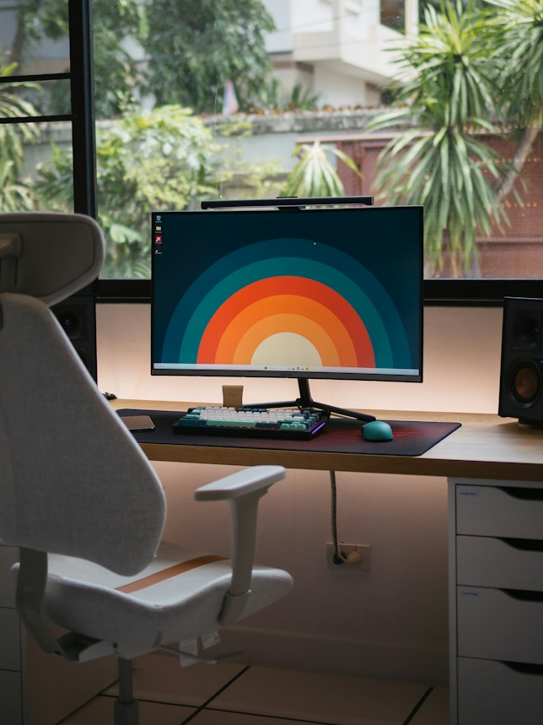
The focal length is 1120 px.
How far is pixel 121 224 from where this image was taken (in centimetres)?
370

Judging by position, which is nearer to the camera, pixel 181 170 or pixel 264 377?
pixel 264 377

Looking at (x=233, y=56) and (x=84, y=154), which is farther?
(x=233, y=56)

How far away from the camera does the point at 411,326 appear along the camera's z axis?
2.67 metres

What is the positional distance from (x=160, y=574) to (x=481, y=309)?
3.87 feet

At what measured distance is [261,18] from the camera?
4012mm

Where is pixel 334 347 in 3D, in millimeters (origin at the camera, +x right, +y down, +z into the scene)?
(154, -37, 2745)

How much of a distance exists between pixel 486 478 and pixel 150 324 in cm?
115

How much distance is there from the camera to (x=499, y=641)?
2316 mm

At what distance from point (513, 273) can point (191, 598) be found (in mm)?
1456

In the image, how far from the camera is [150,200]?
3865mm

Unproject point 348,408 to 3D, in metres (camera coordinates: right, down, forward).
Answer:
(0.21, 0.12, 3.03)

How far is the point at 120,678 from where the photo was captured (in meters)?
2.29

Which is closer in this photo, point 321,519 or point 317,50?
point 321,519

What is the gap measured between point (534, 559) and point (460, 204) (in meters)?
1.22

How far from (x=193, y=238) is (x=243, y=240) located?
0.13 m

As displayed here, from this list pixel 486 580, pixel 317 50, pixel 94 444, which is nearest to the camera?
pixel 94 444

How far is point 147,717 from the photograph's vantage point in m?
2.83

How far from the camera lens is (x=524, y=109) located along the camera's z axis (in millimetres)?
3077

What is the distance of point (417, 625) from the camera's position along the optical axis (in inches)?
119

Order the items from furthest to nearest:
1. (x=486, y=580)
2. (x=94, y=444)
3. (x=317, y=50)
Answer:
(x=317, y=50), (x=486, y=580), (x=94, y=444)

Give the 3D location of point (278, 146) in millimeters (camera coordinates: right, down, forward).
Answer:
(24, -734, 3786)

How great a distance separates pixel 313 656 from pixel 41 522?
137cm
